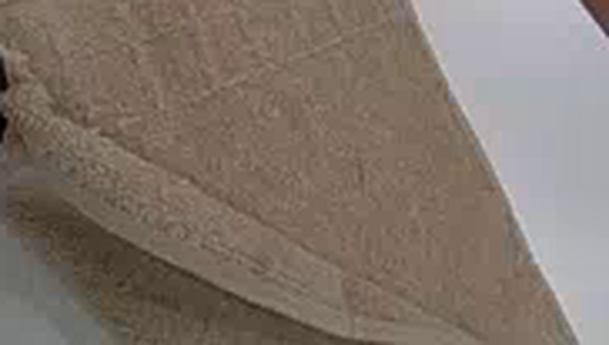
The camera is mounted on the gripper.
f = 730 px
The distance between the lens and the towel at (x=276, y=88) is 0.32 m.
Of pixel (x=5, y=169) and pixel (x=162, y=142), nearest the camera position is pixel (x=5, y=169).
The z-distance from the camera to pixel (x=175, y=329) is 0.26 m.
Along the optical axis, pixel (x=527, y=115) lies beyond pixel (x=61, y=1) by 0.19 m.
